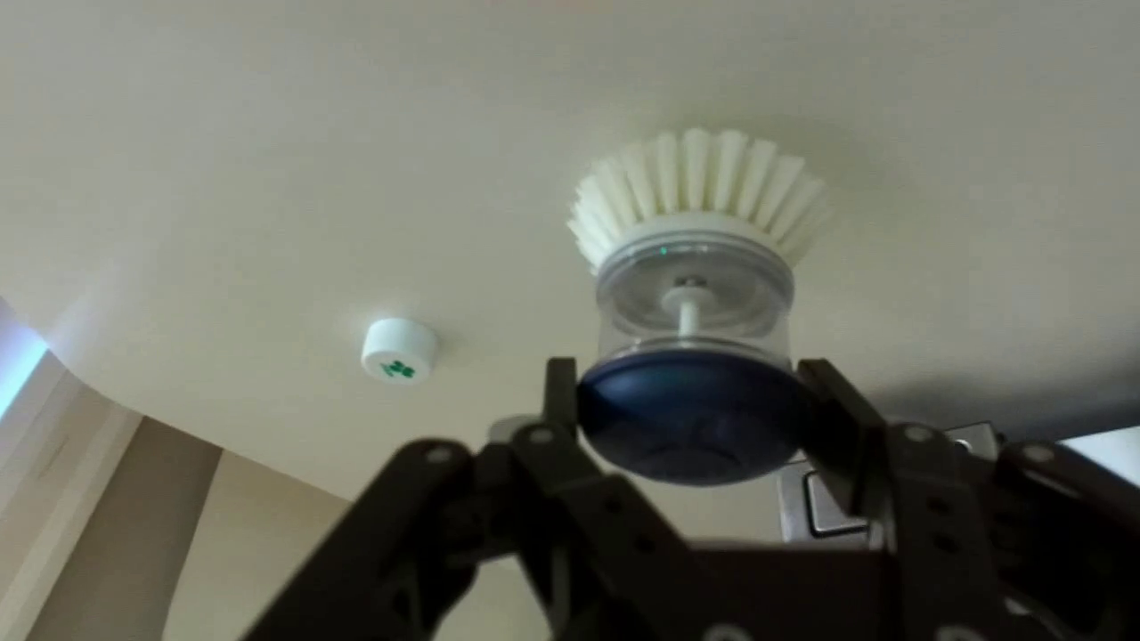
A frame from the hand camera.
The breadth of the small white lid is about 3 cm.
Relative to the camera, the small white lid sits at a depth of 27 cm.
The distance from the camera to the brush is 16 cm.
